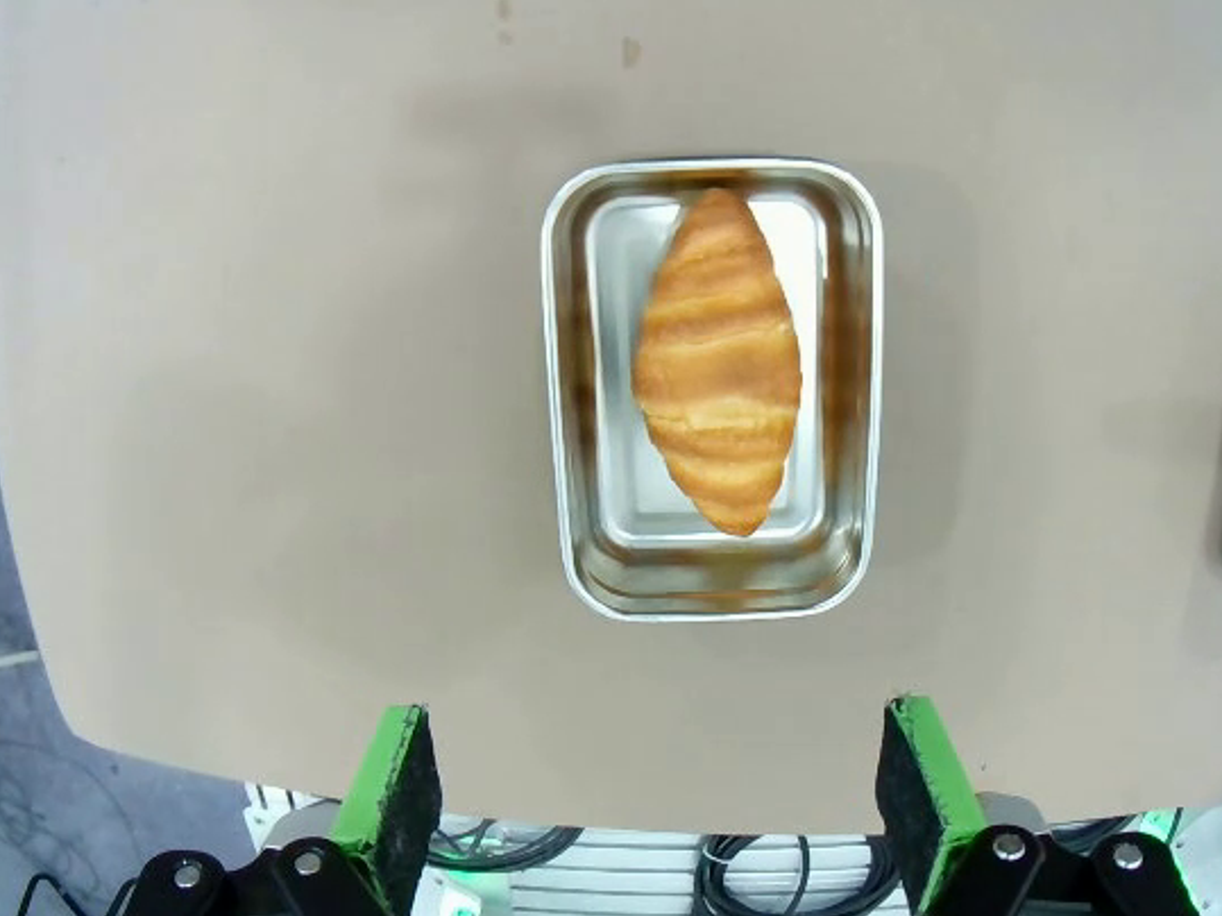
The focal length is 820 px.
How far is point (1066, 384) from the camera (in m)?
0.354
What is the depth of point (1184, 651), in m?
0.403
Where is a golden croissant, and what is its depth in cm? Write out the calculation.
Location: (717, 366)
Edge pixels: (694, 504), (749, 209)
Span in the image = √((749 - 694)² + (504 - 209)²) = 300 px
Actual span ≈ 12.4 cm
Distance from the camera = focal length · actual span / span in the image = 820 · 12.4 / 300 = 33.9 cm
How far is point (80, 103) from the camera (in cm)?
32.1
